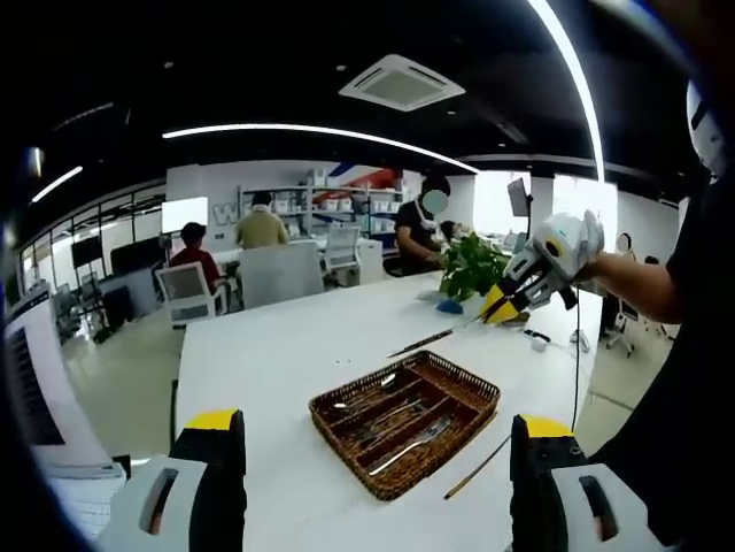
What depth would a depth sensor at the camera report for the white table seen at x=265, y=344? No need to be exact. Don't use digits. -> Seventy-five centimetres
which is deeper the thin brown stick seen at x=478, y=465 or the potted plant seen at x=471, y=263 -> The potted plant
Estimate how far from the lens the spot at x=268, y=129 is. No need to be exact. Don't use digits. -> Three hundred thirty-three centimetres
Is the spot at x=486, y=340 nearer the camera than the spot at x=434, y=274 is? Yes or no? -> Yes
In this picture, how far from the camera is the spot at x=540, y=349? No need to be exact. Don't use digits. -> Seventy centimetres
